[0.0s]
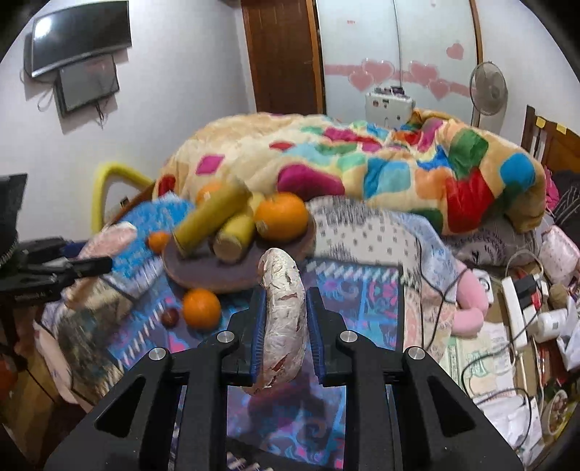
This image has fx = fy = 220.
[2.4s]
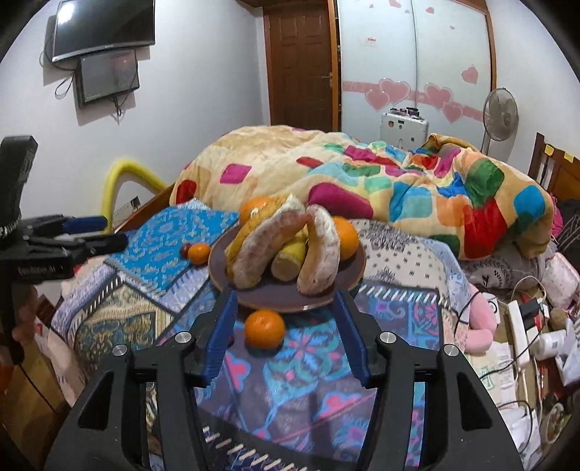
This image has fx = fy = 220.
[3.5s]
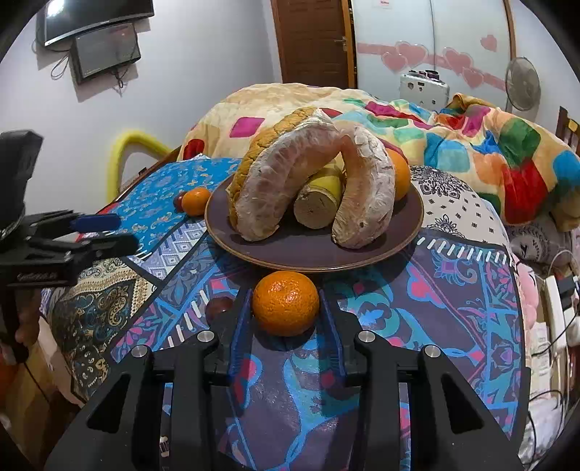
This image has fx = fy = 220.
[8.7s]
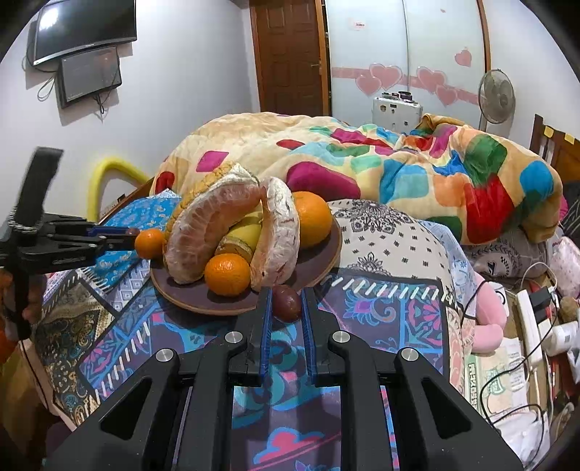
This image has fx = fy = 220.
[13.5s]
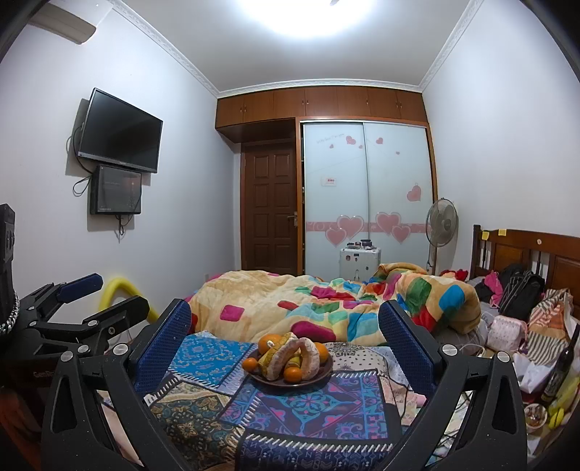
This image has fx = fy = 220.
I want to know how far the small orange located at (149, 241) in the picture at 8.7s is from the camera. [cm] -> 18.2 cm.
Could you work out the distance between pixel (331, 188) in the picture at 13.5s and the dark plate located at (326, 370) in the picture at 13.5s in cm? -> 208.7 cm.
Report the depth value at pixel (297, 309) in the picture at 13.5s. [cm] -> 81.2 cm.
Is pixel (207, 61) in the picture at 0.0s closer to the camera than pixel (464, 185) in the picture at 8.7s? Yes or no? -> No.
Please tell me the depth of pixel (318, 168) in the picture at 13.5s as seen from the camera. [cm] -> 229.4 cm.
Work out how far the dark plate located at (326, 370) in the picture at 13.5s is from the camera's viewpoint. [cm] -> 40.7 cm.
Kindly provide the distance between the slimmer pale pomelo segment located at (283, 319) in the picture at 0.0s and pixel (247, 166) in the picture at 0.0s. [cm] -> 53.8 cm.
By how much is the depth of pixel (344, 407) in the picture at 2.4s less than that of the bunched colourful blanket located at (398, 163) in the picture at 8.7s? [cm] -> 33.2 cm.
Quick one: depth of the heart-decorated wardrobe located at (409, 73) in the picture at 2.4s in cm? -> 127.1 cm.
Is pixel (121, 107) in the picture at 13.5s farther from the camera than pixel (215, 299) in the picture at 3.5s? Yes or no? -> Yes.
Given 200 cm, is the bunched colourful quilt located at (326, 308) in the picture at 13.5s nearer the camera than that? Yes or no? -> Yes.
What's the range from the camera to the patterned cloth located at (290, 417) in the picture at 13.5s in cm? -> 28.8 cm.
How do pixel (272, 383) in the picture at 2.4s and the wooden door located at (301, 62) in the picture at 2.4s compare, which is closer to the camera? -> Pixel (272, 383) in the picture at 2.4s.
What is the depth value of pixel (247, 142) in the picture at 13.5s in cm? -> 302.6 cm.
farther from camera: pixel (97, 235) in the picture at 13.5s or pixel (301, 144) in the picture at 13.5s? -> Pixel (301, 144) in the picture at 13.5s.
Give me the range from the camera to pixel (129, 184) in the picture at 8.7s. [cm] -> 115.9 cm.
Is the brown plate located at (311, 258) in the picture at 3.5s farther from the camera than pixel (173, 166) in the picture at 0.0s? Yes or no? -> No.
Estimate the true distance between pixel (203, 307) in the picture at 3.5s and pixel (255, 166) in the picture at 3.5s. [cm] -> 9.8 cm.
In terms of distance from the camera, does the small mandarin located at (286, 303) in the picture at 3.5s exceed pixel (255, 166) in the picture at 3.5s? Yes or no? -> No.
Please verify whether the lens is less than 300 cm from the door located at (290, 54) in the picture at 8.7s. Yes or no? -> Yes.
